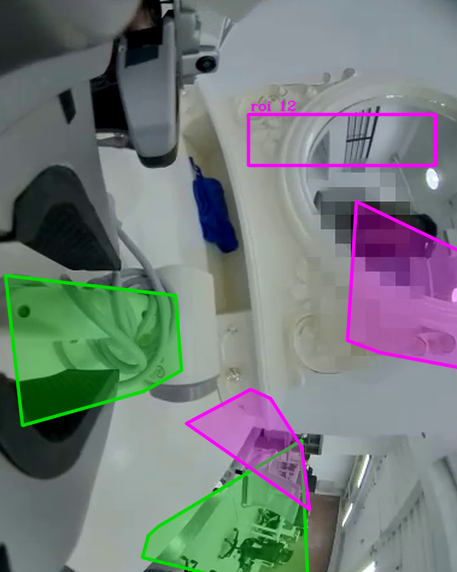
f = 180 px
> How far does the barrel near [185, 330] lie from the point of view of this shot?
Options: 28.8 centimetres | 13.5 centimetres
13.5 centimetres
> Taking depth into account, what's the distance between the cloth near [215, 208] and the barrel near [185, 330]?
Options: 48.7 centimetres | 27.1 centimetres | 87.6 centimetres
27.1 centimetres
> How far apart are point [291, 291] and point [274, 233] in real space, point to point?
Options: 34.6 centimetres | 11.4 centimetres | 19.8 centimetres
11.4 centimetres
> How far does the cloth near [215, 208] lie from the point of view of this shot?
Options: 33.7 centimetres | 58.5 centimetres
33.7 centimetres
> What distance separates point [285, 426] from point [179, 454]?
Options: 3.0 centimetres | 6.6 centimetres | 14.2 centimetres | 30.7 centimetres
30.7 centimetres
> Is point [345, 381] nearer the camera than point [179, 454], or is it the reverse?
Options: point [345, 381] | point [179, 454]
point [179, 454]
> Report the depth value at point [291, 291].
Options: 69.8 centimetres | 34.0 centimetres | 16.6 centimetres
34.0 centimetres
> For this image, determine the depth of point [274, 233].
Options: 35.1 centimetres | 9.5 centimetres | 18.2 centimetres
35.1 centimetres
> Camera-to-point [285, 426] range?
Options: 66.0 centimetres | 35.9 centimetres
35.9 centimetres
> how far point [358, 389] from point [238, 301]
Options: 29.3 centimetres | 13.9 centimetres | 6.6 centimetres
29.3 centimetres
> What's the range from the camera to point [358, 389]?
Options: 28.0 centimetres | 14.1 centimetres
28.0 centimetres
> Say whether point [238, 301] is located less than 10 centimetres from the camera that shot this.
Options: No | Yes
No
